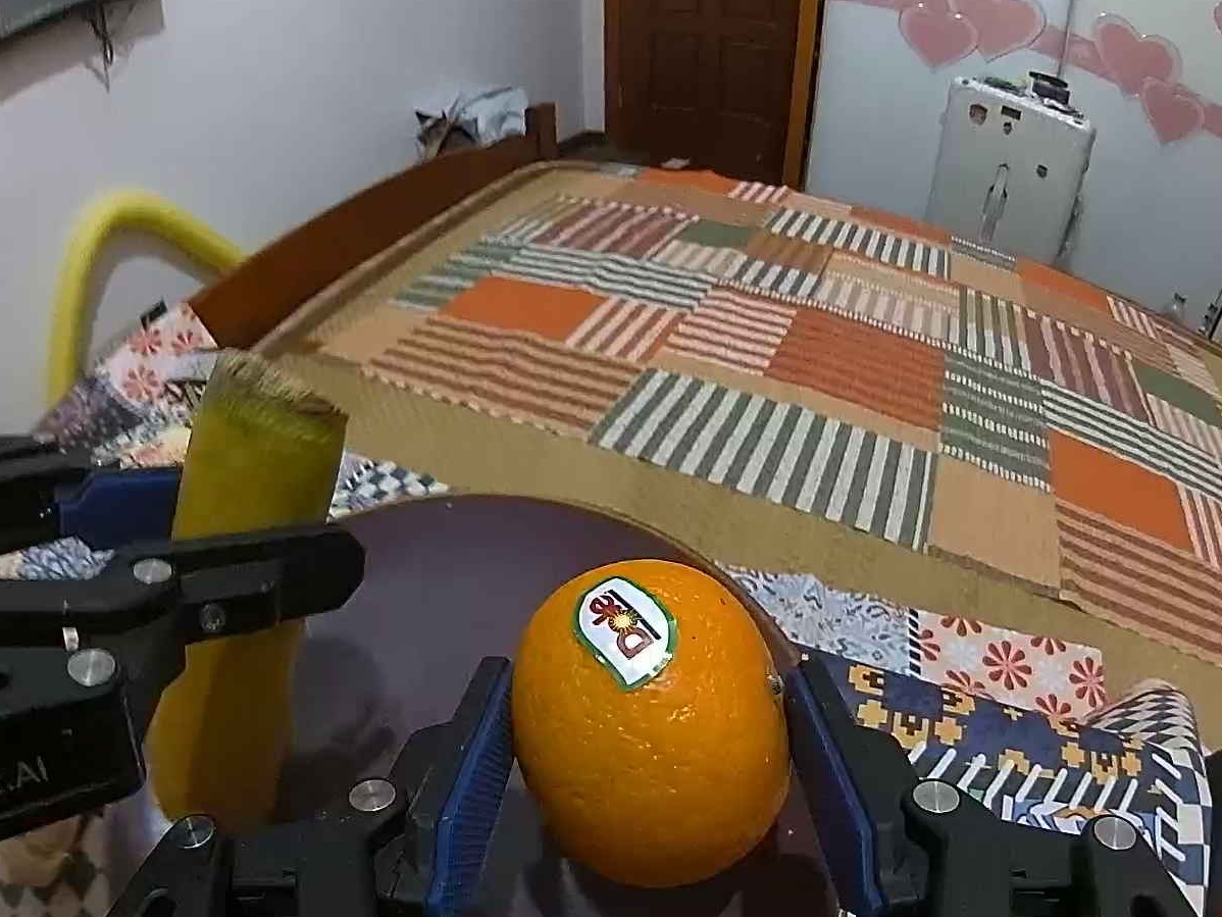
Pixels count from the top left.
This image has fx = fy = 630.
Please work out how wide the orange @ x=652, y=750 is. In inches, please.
1.8 in

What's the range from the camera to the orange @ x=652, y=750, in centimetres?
8.8 cm

